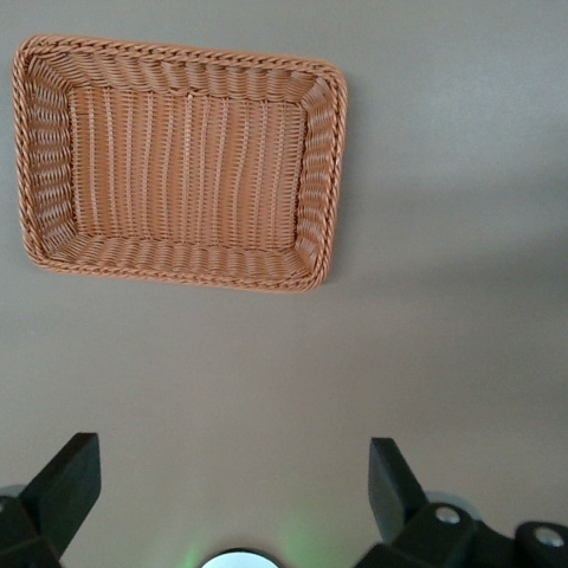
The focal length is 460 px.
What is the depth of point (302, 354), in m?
0.603
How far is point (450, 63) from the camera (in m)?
0.513
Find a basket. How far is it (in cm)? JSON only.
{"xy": [178, 165], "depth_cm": 54.4}
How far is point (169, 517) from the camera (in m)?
0.668
